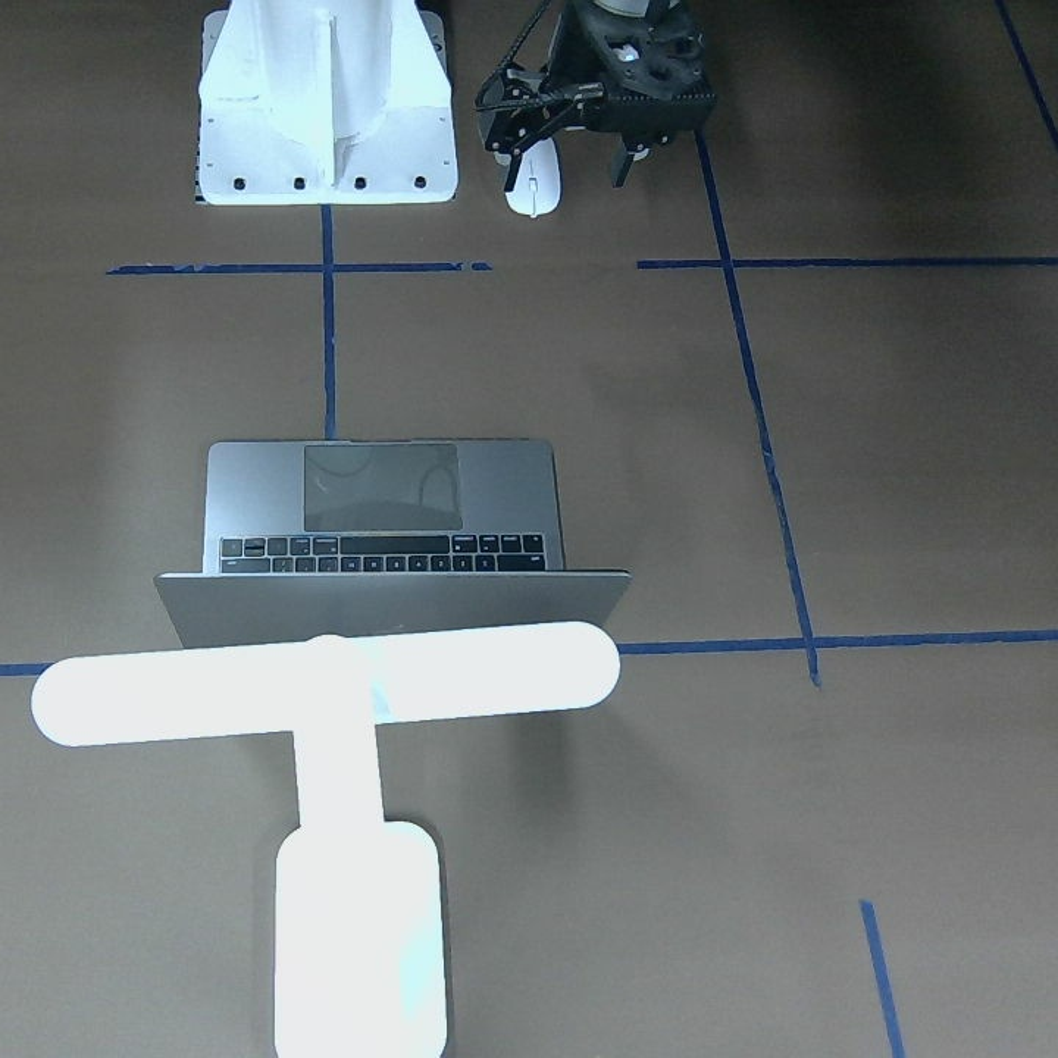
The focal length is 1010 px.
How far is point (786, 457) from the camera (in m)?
0.932
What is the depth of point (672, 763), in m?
0.812
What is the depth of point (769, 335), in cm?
98.9
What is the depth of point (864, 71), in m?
1.136
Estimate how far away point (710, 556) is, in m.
0.885
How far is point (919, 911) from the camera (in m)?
0.775
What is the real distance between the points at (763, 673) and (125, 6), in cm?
97.2
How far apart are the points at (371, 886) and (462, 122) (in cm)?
85.1
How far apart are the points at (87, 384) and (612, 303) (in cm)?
50.7
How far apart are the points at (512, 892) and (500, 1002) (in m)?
0.077
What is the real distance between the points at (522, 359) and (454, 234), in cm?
16.1
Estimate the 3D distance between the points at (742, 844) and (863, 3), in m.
0.996
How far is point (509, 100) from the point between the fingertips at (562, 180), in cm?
11.0
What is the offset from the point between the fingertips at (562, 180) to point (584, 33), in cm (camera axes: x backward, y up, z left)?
14.1, 4.5, 0.8
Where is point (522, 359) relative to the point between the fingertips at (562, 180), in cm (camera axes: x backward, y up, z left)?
-16.7, -11.1, 1.2
